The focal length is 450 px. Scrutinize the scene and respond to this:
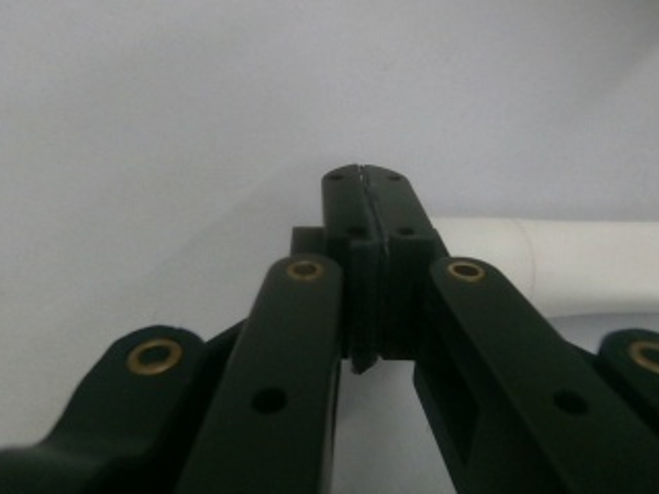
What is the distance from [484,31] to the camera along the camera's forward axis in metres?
0.140

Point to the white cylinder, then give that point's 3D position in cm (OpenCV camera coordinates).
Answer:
(616, 260), at (6.4, 0.3, 9.9)

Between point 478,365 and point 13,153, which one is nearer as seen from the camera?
point 478,365

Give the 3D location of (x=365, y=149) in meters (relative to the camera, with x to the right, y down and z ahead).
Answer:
(0.010, -0.027, 0.123)

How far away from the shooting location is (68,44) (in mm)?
124

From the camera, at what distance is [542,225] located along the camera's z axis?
0.327 ft

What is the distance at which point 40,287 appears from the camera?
10.3 cm

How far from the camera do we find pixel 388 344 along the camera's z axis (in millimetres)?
83

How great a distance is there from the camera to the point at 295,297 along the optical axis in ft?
0.227

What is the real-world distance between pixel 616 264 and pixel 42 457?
0.108 metres

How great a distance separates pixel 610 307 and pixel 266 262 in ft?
0.266

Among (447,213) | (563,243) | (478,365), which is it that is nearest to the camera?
(478,365)

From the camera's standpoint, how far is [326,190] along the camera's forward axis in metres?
0.096

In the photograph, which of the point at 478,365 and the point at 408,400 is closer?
the point at 478,365

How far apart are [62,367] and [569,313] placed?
0.380 feet

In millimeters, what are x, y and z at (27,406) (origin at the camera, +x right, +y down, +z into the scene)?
(-65, 34, 96)

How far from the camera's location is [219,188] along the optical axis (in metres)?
0.116

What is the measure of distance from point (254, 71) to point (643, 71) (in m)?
0.123
